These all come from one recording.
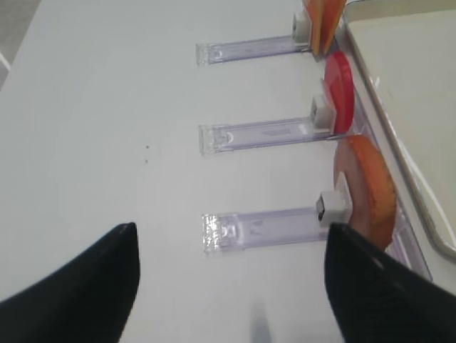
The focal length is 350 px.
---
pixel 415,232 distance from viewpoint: 12.4 inches.
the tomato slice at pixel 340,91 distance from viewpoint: 13.2 inches.
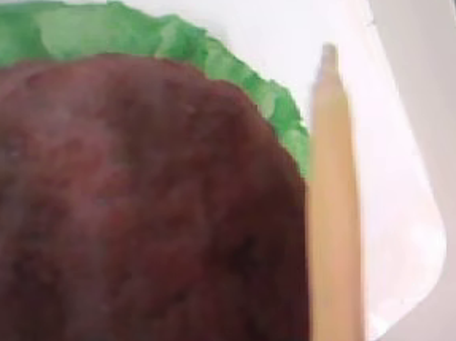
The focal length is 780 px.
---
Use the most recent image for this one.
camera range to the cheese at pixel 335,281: 3.4 inches.
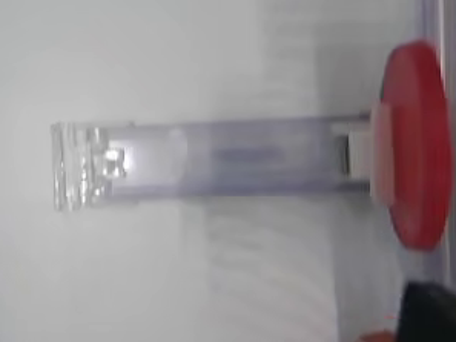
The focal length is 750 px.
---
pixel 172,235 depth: 13.7 inches.
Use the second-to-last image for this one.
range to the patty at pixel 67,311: 5.5 inches.
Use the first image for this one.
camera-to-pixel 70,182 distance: 15.1 inches.
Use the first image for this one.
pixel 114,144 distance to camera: 16.1 inches.
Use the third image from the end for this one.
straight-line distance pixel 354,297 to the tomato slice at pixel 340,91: 10.6 inches.
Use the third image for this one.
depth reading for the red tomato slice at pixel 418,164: 10.8 inches.
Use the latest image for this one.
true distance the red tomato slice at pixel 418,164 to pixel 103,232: 5.8 inches.
